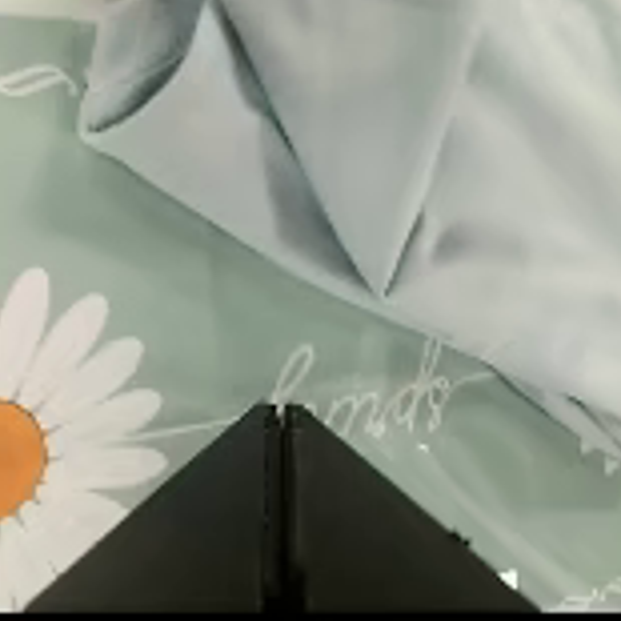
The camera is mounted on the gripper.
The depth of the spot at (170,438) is 32.5 centimeters.
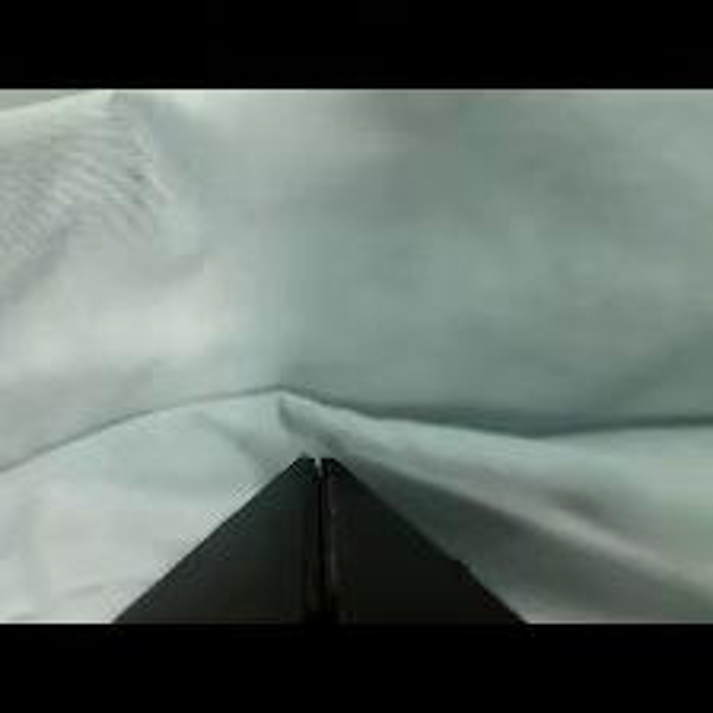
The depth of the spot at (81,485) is 18.6 centimeters.
